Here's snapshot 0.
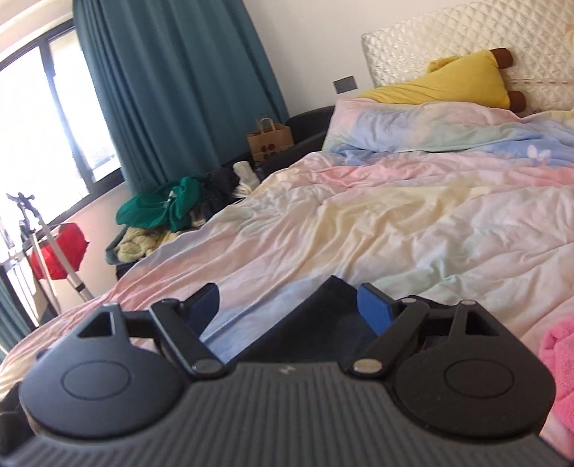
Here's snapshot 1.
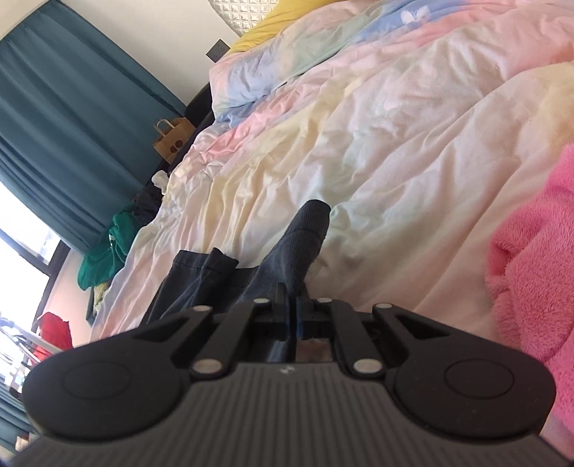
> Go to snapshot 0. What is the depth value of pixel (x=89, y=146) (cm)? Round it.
150 centimetres
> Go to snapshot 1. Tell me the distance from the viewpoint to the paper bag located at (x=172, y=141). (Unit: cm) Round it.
157 centimetres
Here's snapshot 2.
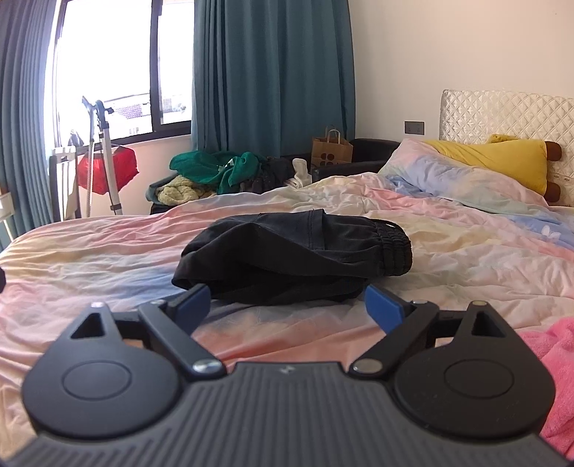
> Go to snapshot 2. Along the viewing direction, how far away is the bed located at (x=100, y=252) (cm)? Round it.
56 centimetres
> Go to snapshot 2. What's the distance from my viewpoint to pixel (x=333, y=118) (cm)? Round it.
210 centimetres
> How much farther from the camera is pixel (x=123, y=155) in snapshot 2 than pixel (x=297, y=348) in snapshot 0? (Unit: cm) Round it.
107 centimetres
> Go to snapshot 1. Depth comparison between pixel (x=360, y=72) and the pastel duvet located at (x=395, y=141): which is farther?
Pixel (x=360, y=72)
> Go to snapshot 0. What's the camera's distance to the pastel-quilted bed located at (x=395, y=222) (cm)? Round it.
47 centimetres
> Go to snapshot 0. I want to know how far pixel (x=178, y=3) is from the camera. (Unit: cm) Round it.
138 centimetres
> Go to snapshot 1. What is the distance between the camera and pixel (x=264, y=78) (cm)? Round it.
69 centimetres
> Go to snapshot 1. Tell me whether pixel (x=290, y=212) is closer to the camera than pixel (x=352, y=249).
No
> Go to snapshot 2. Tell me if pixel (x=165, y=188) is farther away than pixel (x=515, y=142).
Yes
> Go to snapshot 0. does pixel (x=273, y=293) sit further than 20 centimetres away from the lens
Yes
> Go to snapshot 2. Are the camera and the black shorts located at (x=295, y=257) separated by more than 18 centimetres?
Yes
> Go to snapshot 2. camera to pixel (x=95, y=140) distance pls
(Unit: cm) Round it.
111 centimetres
